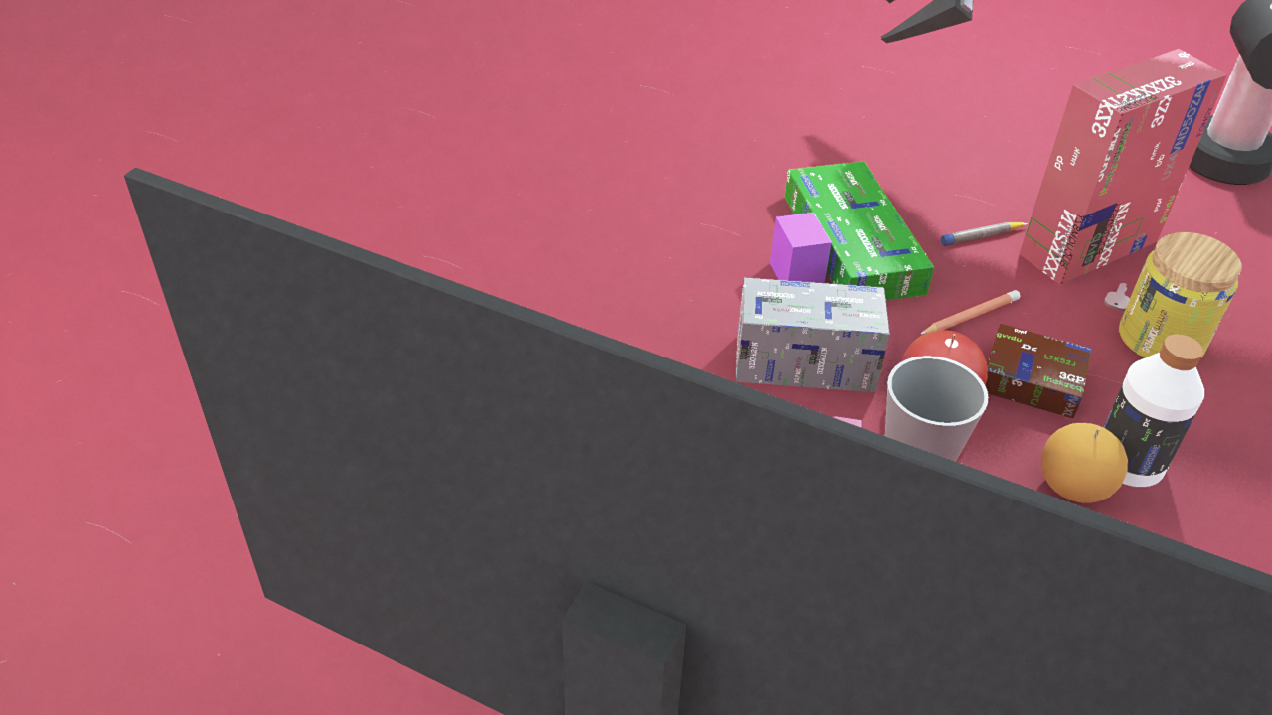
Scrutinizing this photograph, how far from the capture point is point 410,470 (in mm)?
592

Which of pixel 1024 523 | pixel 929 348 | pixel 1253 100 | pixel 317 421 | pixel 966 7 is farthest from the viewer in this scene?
pixel 1253 100

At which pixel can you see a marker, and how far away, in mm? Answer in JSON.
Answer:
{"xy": [979, 233], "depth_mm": 1251}

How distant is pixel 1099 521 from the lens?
406 millimetres

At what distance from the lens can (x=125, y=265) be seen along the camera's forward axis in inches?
46.85

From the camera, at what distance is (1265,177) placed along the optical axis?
1351 mm

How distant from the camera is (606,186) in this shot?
131.6 centimetres

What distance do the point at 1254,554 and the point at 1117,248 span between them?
1.278ft

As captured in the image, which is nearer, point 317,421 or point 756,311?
point 317,421

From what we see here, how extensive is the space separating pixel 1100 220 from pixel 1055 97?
38.3 cm

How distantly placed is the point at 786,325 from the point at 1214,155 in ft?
2.14

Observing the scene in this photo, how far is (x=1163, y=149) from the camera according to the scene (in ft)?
3.76

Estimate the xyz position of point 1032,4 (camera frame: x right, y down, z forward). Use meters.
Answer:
(0.580, -0.517, 1.681)

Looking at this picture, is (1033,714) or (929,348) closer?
(1033,714)

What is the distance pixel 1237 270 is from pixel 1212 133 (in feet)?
1.23

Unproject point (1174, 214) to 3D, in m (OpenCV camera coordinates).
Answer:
(0.611, -0.162, 1.303)

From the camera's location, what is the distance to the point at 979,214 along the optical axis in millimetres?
1295

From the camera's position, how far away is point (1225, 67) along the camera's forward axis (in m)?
1.56

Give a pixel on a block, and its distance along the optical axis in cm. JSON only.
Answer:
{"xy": [800, 248], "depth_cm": 114.5}
